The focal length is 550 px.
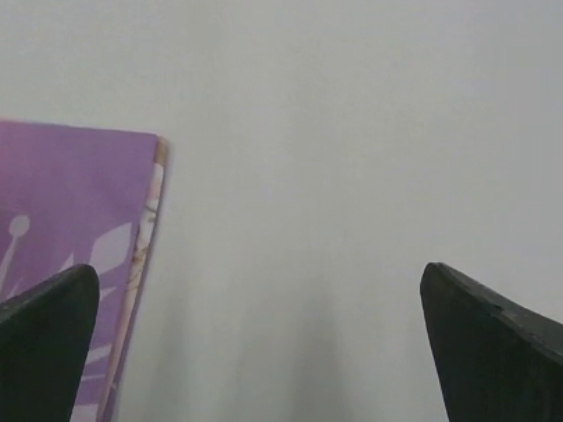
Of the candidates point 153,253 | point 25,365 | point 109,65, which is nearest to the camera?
point 25,365

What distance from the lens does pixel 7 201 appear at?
0.773 ft

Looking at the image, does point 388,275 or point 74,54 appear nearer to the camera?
point 388,275

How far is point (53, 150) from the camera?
0.252 m

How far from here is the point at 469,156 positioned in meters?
0.281

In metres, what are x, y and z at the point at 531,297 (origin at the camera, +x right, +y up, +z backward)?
(0.111, -0.038, -0.241)

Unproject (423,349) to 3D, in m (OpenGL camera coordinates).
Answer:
(0.058, -0.056, -0.223)

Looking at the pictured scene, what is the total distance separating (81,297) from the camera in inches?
5.34

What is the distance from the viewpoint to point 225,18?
0.316m

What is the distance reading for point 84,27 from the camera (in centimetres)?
30.1

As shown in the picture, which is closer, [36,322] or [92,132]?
[36,322]

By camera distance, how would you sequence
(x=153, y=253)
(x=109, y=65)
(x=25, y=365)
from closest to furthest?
(x=25, y=365)
(x=153, y=253)
(x=109, y=65)

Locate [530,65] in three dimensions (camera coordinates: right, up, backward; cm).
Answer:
(14.8, 8.6, -32.3)

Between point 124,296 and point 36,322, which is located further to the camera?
point 124,296

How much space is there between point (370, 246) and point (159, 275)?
0.094 meters

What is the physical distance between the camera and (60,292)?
0.405ft

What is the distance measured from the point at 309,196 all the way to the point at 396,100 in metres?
0.083

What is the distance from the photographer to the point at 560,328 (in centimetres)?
10.1

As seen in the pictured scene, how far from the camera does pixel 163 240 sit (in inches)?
9.32

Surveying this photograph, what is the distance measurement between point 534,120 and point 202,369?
0.729 feet

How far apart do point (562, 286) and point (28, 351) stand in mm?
225

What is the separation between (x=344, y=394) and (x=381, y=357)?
0.022 m

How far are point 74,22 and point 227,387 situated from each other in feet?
0.720
